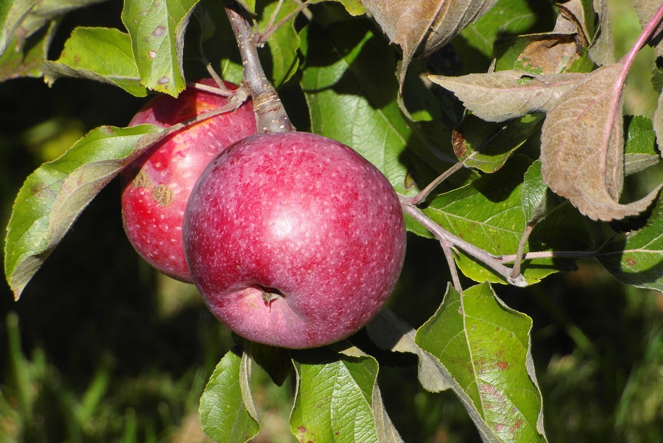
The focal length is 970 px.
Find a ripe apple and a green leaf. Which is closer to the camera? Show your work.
Ripe apple: pixel (294, 239), depth ~ 31.0 cm
Green leaf: pixel (360, 98), depth ~ 40.2 cm
Depths: 31.0 < 40.2
Answer: ripe apple
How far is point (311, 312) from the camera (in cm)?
32.0
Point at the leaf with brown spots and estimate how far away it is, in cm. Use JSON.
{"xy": [66, 195], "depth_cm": 33.1}
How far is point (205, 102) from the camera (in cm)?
36.7
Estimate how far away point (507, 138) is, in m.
0.34
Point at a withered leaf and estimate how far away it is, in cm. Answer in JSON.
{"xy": [508, 92], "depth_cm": 31.3}
